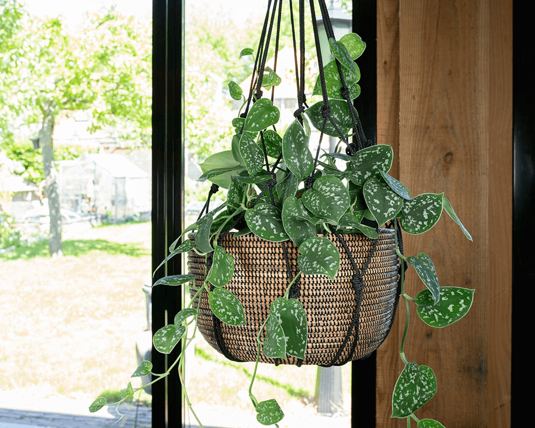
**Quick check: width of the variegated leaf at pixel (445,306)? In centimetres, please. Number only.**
5.2

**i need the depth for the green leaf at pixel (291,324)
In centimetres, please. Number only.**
76.7

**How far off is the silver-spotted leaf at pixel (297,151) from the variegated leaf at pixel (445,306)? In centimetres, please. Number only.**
30.1

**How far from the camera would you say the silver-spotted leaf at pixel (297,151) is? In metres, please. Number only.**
0.806

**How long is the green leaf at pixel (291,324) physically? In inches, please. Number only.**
3.2

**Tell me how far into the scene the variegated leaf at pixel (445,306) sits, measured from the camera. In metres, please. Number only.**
0.847

